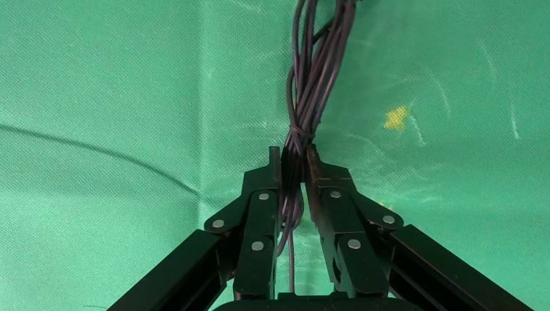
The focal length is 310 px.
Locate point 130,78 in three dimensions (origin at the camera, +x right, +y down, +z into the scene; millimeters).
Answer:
(-76, -40, 163)

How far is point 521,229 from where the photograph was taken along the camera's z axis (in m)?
0.19

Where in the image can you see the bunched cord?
[315, 72]

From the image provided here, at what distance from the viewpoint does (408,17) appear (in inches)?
6.31

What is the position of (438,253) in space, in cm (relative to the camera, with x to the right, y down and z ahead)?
(4.6, 2.8, 8.8)

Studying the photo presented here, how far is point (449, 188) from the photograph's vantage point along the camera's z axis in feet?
0.60

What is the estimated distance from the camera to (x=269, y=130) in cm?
17.2

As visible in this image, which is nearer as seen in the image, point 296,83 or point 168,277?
point 168,277

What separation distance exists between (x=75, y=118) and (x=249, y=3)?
0.11 m

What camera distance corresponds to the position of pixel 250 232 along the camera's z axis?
9.5 cm

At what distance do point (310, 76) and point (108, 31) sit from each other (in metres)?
0.10

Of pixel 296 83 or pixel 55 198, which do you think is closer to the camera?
pixel 296 83

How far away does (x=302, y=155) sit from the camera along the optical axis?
0.15 meters

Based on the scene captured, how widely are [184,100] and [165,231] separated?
77 millimetres

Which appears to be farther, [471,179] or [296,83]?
[471,179]

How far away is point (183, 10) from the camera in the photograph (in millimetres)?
156

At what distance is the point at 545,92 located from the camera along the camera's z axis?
172 mm
